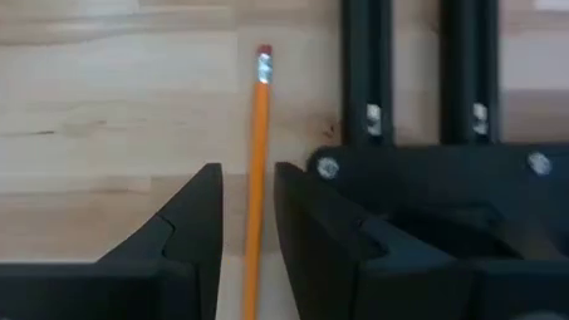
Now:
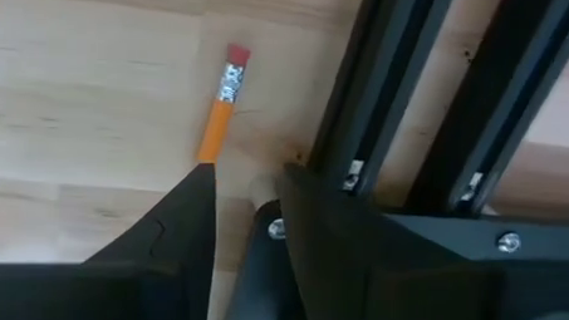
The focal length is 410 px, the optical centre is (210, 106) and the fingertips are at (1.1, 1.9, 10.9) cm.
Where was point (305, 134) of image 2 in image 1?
[332, 110]
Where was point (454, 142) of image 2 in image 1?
[449, 91]
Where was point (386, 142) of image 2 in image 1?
[388, 103]
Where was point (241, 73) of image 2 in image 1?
[270, 60]
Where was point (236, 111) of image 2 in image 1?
[274, 96]
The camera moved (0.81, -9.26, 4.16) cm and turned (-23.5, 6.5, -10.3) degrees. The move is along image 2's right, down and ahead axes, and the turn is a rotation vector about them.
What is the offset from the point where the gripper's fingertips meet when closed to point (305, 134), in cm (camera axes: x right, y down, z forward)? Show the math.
Match in image 1: (332, 110)
Lens distortion: small
Without the rotation = (332, 110) rotated by (23.5, -6.5, 10.3) degrees = (302, -45)
Disparity in y = -45 - 134 = -179 px
Pixels from centre = -45 - 106 = -151 px
Depth = (focal length * move down - pixels from centre * move ahead) / disparity = (410 * (-9.26) - (-151) * 4.16) / (-179) = (-3796.6 - (-628.16)) / (-179) = -3168.44 / (-179) = 17.7 cm
Right of the camera = (x - centre x) * depth / focal length = (305 - 210) * 17.7 / 410 = 4.1 cm
Down from the camera = (y - centre y) * depth / focal length = (134 - 106) * 17.7 / 410 = 1.2 cm
Offset = (right, down, depth) - fingertips = (4.1, 1.2, 17.7) - (1.1, 1.9, 10.9) = (3.0, -0.7, 6.8) cm
Between the fingers? no
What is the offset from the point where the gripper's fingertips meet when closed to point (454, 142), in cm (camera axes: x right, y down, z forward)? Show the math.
Match in image 1: (449, 91)
Lens distortion: small
Without the rotation = (449, 91) rotated by (23.5, -6.5, 10.3) degrees = (420, -41)
Disparity in y = -41 - 142 = -183 px
Pixels from centre = -41 - 106 = -147 px
Depth = (focal length * move down - pixels from centre * move ahead) / disparity = (410 * (-9.26) - (-147) * 4.16) / (-183) = (-3796.6 - (-611.52)) / (-183) = -3185.08 / (-183) = 17.4 cm
Right of the camera = (x - centre x) * depth / focal length = (454 - 210) * 17.4 / 410 = 10.4 cm
Down from the camera = (y - centre y) * depth / focal length = (142 - 106) * 17.4 / 410 = 1.5 cm
Offset = (right, down, depth) - fingertips = (10.4, 1.5, 17.4) - (1.1, 1.9, 10.9) = (9.3, -0.4, 6.5) cm
Between the fingers? no
